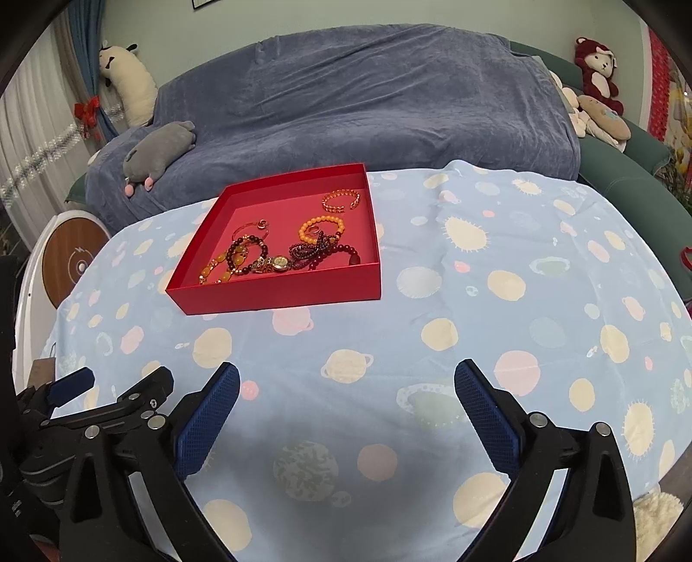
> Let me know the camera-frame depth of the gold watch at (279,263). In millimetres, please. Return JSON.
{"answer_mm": 316}
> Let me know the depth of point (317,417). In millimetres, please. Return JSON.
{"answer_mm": 201}
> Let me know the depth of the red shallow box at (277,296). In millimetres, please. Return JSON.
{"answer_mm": 267}
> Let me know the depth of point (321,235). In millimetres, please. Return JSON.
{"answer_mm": 332}
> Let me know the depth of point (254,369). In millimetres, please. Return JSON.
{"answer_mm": 236}
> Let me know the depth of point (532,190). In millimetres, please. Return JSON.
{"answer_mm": 390}
